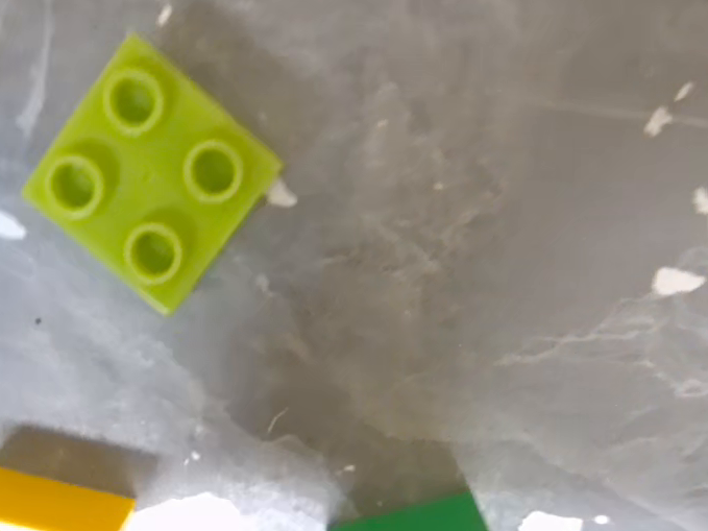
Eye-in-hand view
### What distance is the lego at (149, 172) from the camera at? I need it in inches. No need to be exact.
Relative to the camera, the lego at (149, 172) sits at a depth of 5 inches.

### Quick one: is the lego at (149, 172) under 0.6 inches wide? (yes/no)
No.

